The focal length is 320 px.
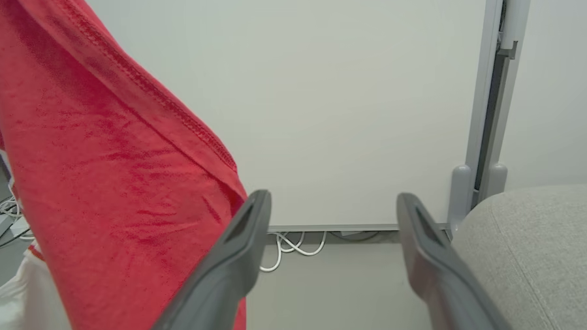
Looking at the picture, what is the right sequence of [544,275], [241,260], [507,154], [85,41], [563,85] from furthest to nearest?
[507,154] → [563,85] → [544,275] → [85,41] → [241,260]

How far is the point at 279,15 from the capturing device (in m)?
0.634

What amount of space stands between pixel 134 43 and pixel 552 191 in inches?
31.44

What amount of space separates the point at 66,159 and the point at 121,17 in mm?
652

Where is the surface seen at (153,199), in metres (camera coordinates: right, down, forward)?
(-0.075, 0.019, 0.183)

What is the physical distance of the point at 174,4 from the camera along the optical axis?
666mm

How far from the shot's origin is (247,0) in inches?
25.00

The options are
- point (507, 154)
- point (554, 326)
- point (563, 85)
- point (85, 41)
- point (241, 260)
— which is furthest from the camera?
point (507, 154)

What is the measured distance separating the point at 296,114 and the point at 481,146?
16.62 inches

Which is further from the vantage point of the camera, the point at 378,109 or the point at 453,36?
the point at 378,109

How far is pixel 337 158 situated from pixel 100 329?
0.609 meters

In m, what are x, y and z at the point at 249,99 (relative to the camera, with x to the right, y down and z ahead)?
(-0.092, -0.140, 0.719)

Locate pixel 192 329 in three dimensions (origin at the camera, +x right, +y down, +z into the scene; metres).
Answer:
(-0.020, 0.033, 0.065)

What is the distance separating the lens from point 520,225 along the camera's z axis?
330mm

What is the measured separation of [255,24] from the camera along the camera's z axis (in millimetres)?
650

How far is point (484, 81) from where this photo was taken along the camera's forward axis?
606mm

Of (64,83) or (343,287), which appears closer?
(64,83)

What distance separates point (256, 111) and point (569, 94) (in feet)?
2.144

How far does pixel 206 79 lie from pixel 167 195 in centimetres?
58.1

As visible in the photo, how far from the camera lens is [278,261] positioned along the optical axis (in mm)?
845

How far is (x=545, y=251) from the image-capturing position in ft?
0.929

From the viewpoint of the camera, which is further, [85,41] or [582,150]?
[582,150]

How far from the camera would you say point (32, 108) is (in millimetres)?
154
